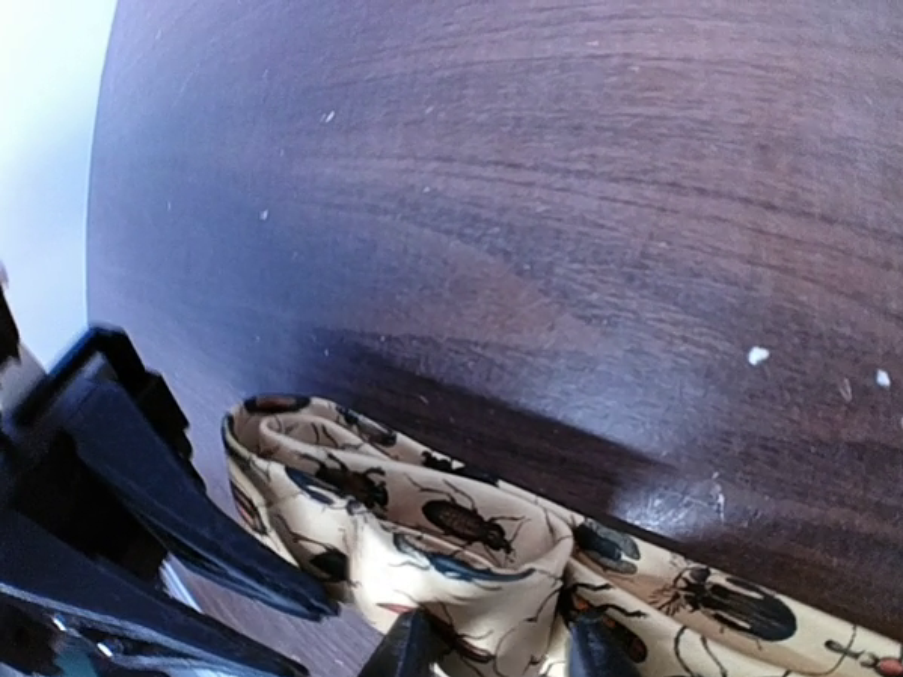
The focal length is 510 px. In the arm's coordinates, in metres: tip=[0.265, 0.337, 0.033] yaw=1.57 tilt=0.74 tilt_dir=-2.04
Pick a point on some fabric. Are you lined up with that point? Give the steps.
Fabric: at (567, 566)
Spot straight below the gripper: (498, 632)
Error right in the image ~ 0.008 m
Error up in the image ~ 0.013 m
Image right, in the arm's axes = (cos(yaw), sin(yaw)) = (cos(1.57), sin(1.57)) = (0.001, 1.000)
Image up, in the arm's axes = (-sin(yaw), cos(yaw)) = (-1.000, 0.001)
Move = error right * image right + error up * image up = 0.008 * (0.001, 1.000) + 0.013 * (-1.000, 0.001) = (-0.013, 0.008) m
Goal = tip + move = (0.265, 0.337) + (-0.013, 0.008) = (0.252, 0.345) m
Distance to move = sqrt((-0.013)**2 + 0.008**2) = 0.015 m
Lined up (within 0.02 m)? 0.015 < 0.02, so yes
